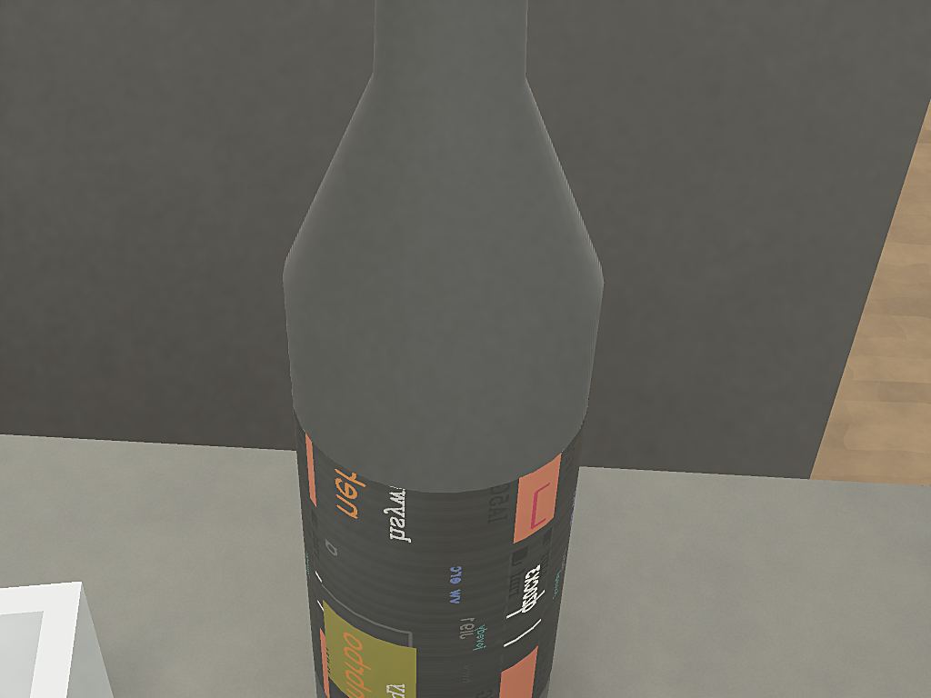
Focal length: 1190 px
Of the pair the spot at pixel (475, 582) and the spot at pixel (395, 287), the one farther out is the spot at pixel (475, 582).
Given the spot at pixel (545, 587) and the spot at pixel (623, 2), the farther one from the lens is the spot at pixel (623, 2).
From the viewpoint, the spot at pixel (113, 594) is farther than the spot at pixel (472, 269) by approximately 188 mm.
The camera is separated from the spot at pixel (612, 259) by 764 mm.
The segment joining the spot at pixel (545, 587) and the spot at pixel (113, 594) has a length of 190 mm.
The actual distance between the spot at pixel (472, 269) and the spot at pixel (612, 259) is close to 526 mm.
